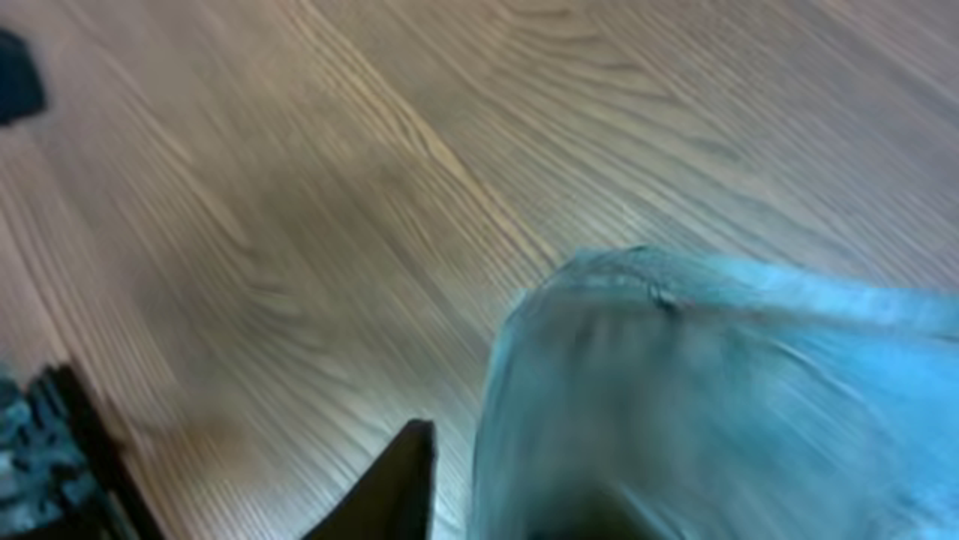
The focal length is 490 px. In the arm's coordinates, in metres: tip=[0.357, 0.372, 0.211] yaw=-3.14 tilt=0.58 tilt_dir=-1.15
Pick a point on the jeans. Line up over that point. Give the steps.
Jeans: pixel (719, 374)
Where the gripper would land: (565, 358)
Offset right in the picture ~ 0.087 m
Offset up in the picture ~ -0.006 m
Picture right, in the arm's axes = (cos(yaw), sin(yaw)) = (cos(-3.14), sin(-3.14)) = (-1.000, -0.002)
Picture up, in the arm's axes = (-sin(yaw), cos(yaw)) = (0.002, -1.000)
Move = offset right * picture right + offset up * picture up = 0.087 * (-1.000, -0.002) + (-0.006) * (0.002, -1.000) = (-0.087, 0.006) m
Target = tip + move = (0.357, 0.372) + (-0.087, 0.006) = (0.270, 0.378) m
Length of the move = sqrt((-0.087)**2 + 0.006**2) = 0.087 m
Lined up before the move (within 0.02 m)? 0.087 >= 0.02, so no
